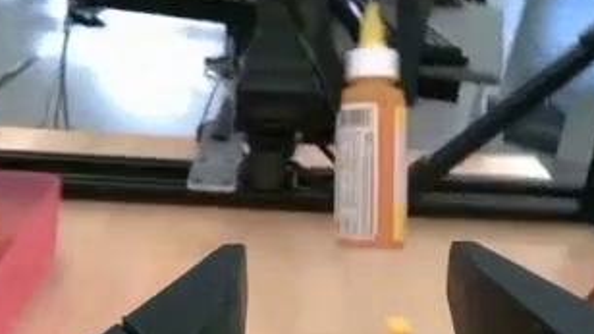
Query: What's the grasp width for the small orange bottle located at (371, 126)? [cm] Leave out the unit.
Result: 3.2
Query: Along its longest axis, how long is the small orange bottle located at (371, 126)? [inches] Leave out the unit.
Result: 4.6
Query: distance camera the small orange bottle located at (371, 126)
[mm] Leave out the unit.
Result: 290
